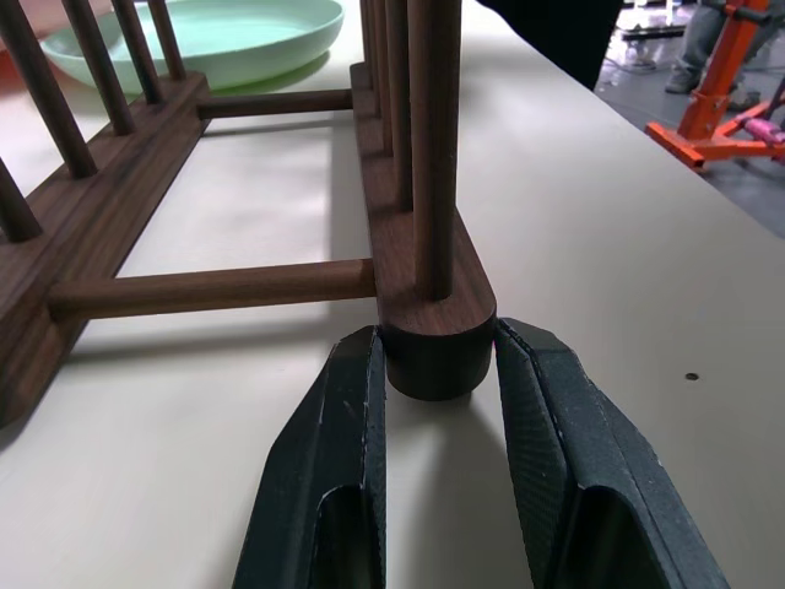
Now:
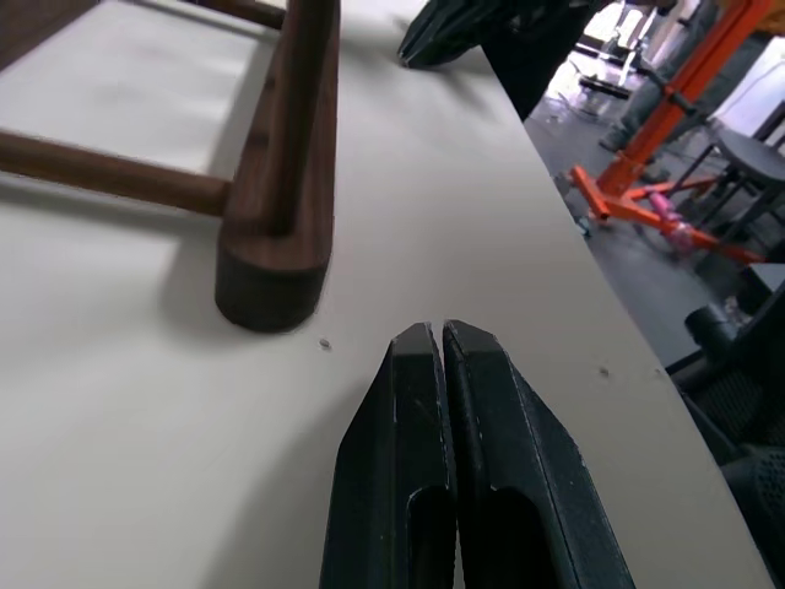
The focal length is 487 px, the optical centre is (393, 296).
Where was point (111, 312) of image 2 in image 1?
hidden
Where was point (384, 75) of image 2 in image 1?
hidden
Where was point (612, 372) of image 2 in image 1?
out of view
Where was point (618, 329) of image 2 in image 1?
out of view
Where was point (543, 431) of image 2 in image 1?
on the gripper
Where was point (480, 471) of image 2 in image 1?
on the gripper
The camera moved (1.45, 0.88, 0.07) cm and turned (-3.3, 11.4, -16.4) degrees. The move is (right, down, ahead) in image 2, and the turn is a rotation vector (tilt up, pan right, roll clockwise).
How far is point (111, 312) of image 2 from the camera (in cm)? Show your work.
Same point in image 1: hidden, so can't triangulate
Estimated depth ≈ 9.9 cm
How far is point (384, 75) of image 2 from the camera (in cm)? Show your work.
Same point in image 1: hidden, so can't triangulate
Estimated depth ≈ 25.3 cm
